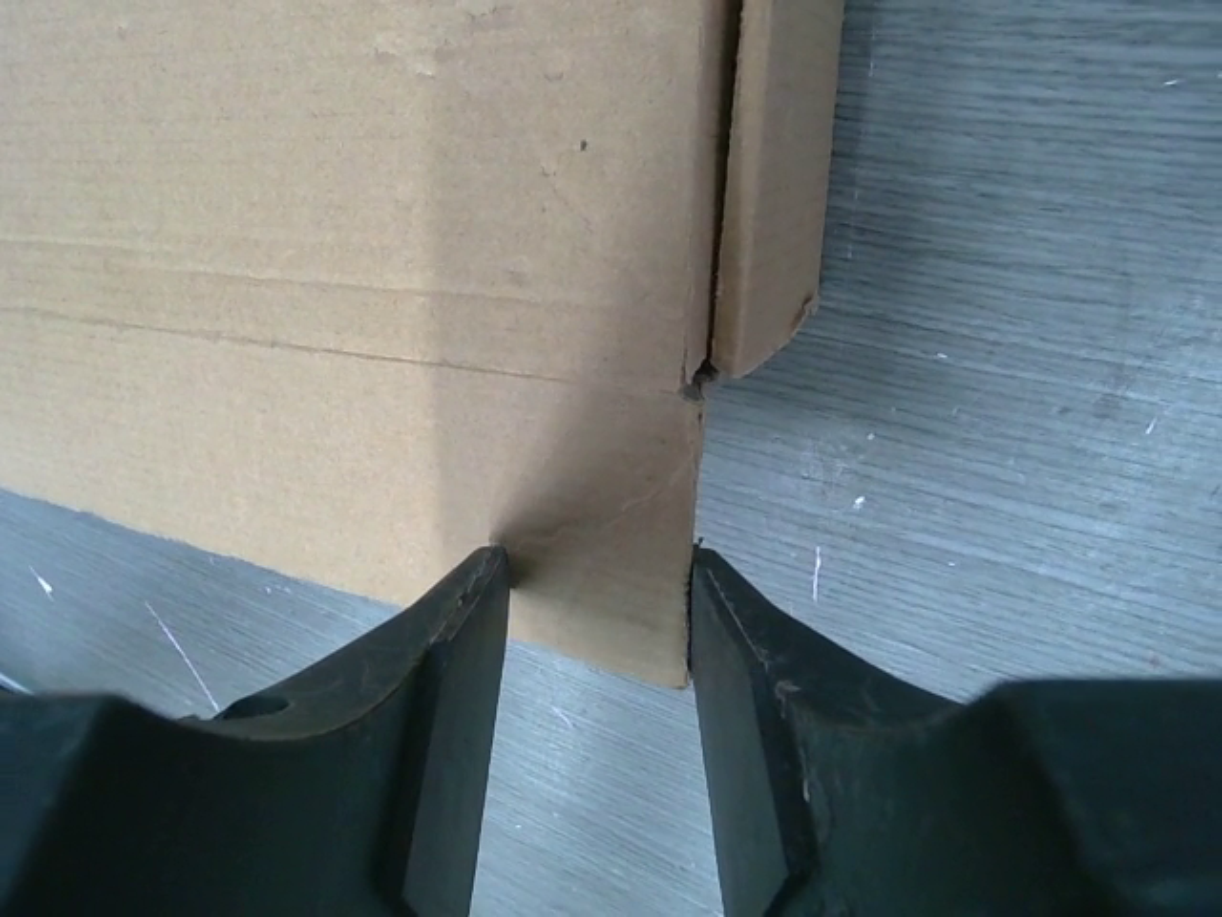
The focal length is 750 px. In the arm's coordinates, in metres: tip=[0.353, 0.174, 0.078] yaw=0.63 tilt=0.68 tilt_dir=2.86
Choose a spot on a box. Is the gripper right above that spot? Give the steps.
Box: at (379, 285)
Spot straight below the gripper: (589, 557)
Offset right in the picture ≈ -0.036 m
Offset up in the picture ≈ 0.052 m
Picture right, in the arm's axes = (cos(yaw), sin(yaw)) = (cos(0.63), sin(0.63)) = (0.808, 0.589)
Picture up, in the arm's axes = (-sin(yaw), cos(yaw)) = (-0.589, 0.808)
Move = offset right * picture right + offset up * picture up = -0.036 * (0.808, 0.589) + 0.052 * (-0.589, 0.808) = (-0.060, 0.021) m
Goal = tip + move = (0.353, 0.174) + (-0.060, 0.021) = (0.293, 0.195) m
Distance to move = sqrt((-0.060)^2 + 0.021^2) = 0.064 m
Lined up (within 0.02 m)? 0.064 >= 0.02, so no
